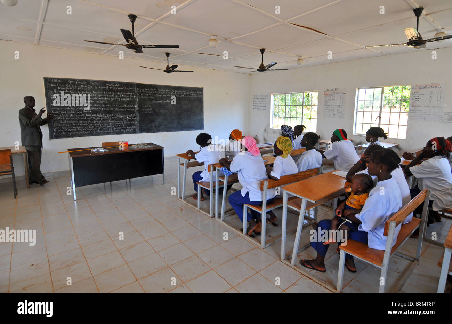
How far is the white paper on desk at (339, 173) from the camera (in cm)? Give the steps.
Opposite edges: (332, 172), (346, 176)
Actual span ≈ 16.9 cm
Apparent span = √((346 - 332)² + (176 - 172)²) = 15 px
Focal length ≈ 250 px
Distance from the camera = focal length · actual span / apparent span = 250 · 16.9 / 15 = 281.7 cm
